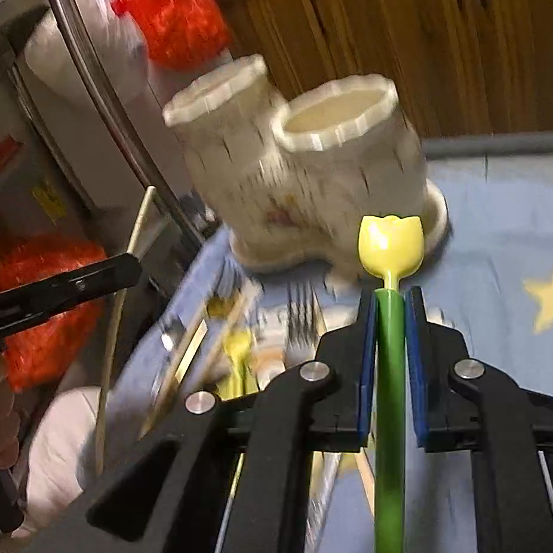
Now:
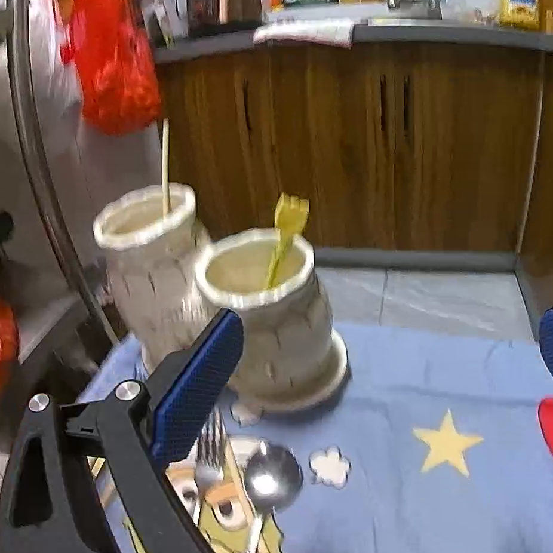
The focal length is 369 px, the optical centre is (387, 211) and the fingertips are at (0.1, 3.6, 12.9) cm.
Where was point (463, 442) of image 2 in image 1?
out of view
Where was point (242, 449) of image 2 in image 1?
[336, 323]
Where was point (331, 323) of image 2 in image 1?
[423, 164]
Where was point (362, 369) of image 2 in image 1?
[464, 222]
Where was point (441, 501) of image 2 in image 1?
out of view
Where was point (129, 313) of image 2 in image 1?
[206, 189]
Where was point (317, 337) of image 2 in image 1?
[410, 182]
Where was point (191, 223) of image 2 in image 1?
[263, 83]
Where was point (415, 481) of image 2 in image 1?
[526, 339]
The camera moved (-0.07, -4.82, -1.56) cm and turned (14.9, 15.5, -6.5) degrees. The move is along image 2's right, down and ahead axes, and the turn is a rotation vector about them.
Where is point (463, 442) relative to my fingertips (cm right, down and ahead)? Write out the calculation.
Match in image 1: out of view, so can't triangulate
Depth by eye: about 22.3 cm
Right of the camera: about 5.5 cm
Down from the camera: about 16.6 cm
From the fingertips = (right, down, depth) - fingertips = (5.5, 16.6, 22.3) - (0.1, 3.6, 12.9) = (5.4, 13.0, 9.4) cm
Would the fingertips close on that exact spot? no
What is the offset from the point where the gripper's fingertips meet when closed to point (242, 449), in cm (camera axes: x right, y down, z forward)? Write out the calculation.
Match in image 1: (336, 323)
Lens distortion: too large to triangulate
Depth by eye: about 21.3 cm
Right of the camera: about -10.6 cm
Down from the camera: about 17.4 cm
From the fingertips = (right, down, depth) - fingertips = (-10.6, 17.4, 21.3) - (0.1, 3.6, 12.9) = (-10.7, 13.8, 8.4) cm
Would the fingertips close on that exact spot? no
